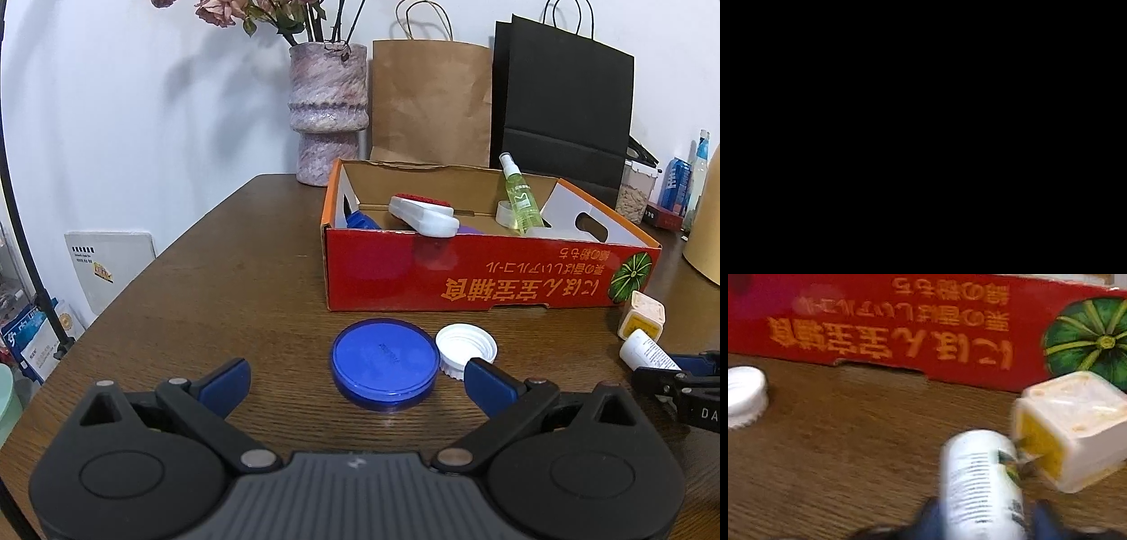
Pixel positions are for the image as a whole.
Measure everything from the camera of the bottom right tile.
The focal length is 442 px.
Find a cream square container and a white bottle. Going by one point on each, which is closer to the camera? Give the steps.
Cream square container: pixel (1079, 429), depth ≈ 17.2 cm
White bottle: pixel (984, 511), depth ≈ 12.9 cm
Depths: 12.9 < 17.2
Answer: white bottle
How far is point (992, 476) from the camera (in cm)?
14.2
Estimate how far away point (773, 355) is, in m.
0.269
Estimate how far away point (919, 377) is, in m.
0.256
